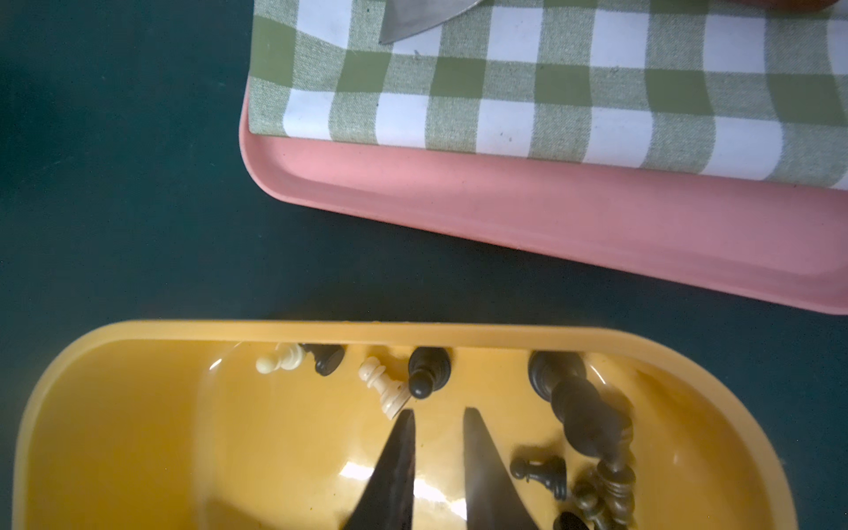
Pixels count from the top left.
**How far apart are the fingertips and the pink tray at [550, 215]? No need to be exact.**
4 inches.

